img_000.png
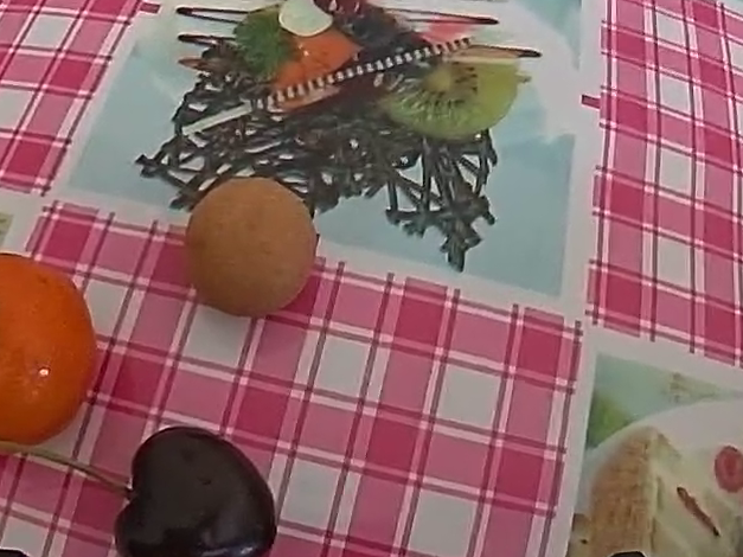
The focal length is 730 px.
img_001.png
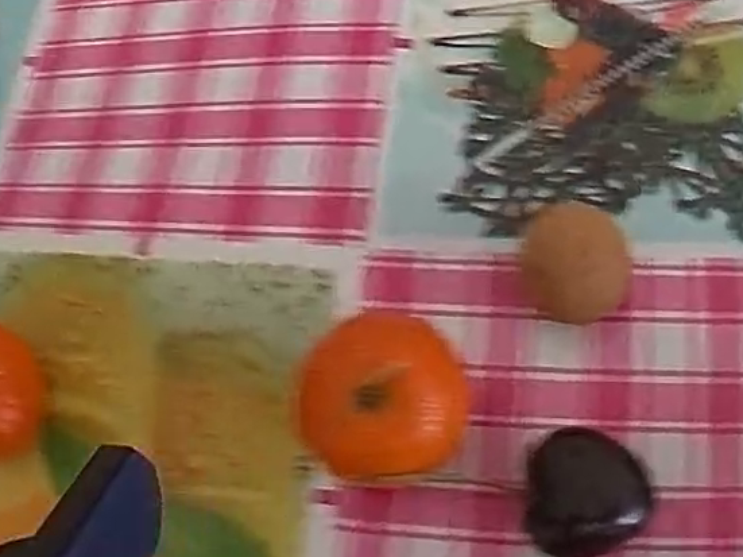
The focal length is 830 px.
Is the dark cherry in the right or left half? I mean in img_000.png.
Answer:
Left.
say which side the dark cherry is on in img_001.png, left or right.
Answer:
Right.
